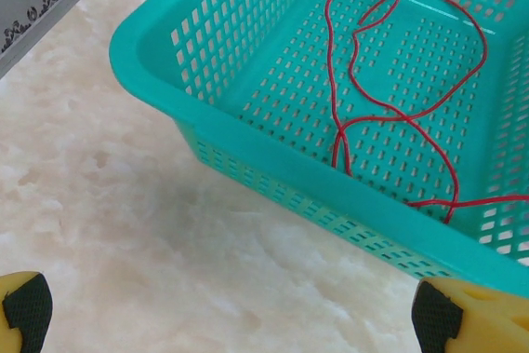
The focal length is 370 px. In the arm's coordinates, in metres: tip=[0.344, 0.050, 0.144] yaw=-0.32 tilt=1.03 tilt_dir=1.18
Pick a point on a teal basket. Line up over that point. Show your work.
Teal basket: at (225, 49)
Spot straight below the gripper: (201, 346)
Offset right in the picture ≈ 0.004 m
Offset up in the picture ≈ 0.185 m
Picture right, in the arm's axes = (cos(yaw), sin(yaw)) = (cos(-0.32), sin(-0.32)) = (0.949, -0.315)
Picture up, in the arm's axes = (-sin(yaw), cos(yaw)) = (0.315, 0.949)
Move = offset right · picture right + offset up · picture up = 0.004 · (0.949, -0.315) + 0.185 · (0.315, 0.949) = (0.062, 0.174) m
New position = tip + move = (0.344, 0.050) + (0.062, 0.174) = (0.406, 0.224) m
Distance to move = √(0.062² + 0.174²) = 0.185 m
Lined up before moving (within 0.02 m)? 0.185 ≥ 0.02, so no
